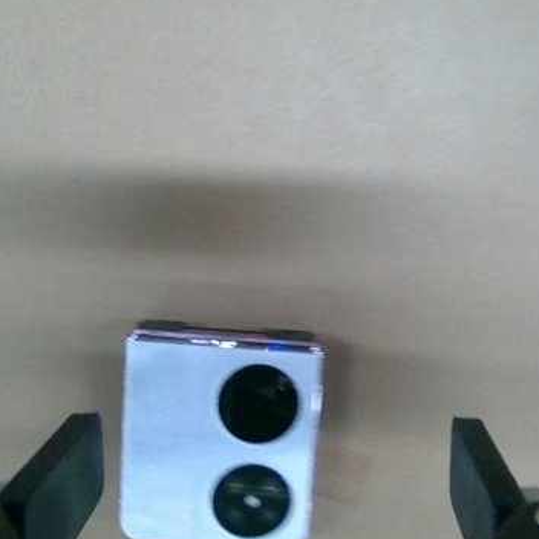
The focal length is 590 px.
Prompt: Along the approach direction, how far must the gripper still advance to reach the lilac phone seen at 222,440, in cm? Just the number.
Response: 6.3

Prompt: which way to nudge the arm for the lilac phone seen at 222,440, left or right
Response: left

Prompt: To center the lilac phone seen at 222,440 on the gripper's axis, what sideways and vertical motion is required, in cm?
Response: 2.7 left, 3.6 down

